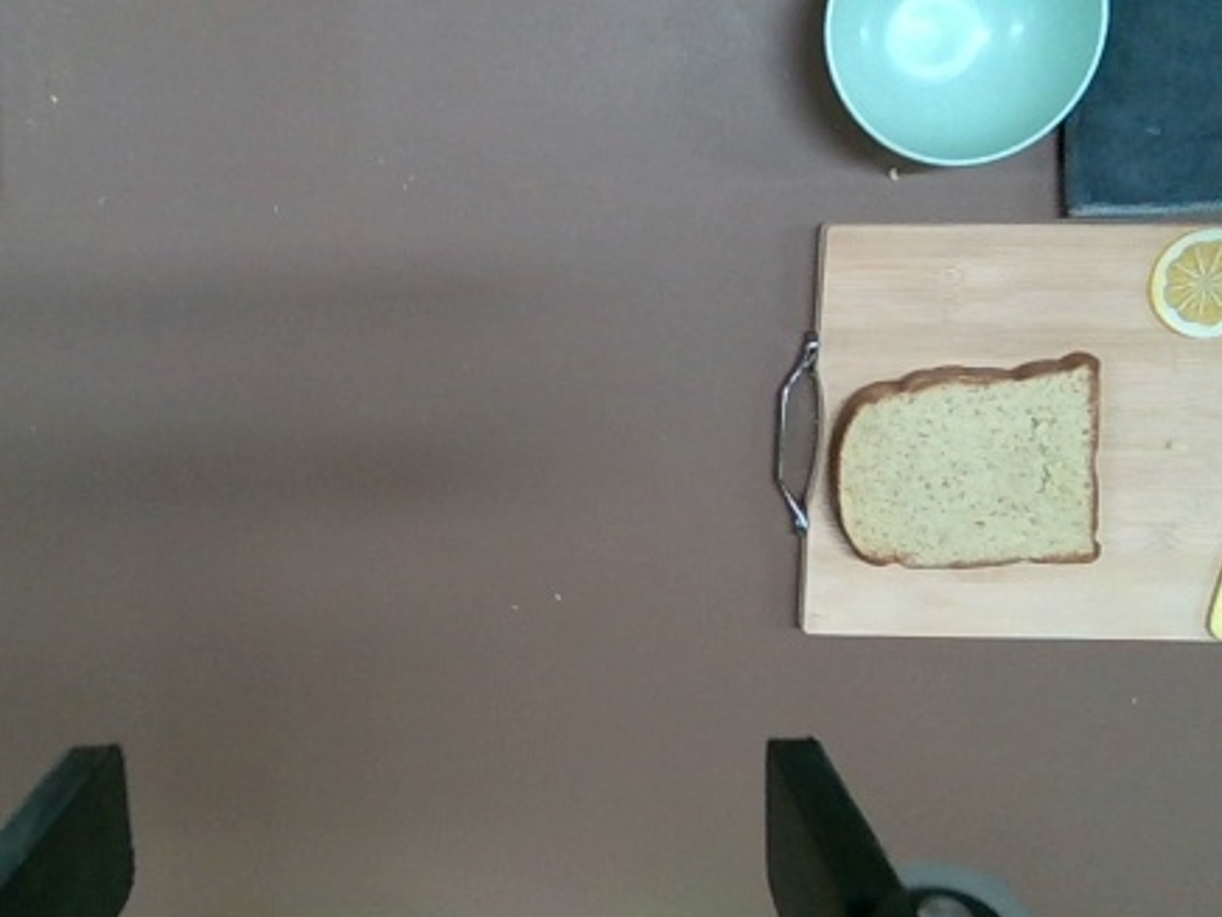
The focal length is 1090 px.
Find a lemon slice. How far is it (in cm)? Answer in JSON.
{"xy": [1209, 281], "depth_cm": 57.2}
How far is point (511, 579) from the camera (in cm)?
63.7
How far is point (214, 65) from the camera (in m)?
0.58
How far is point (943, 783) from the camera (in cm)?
65.0
